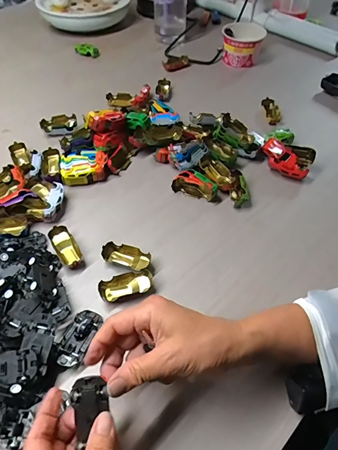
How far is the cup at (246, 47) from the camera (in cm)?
73.2
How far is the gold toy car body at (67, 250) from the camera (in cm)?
42.9
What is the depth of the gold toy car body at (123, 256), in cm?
42.0
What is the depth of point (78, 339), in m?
0.348
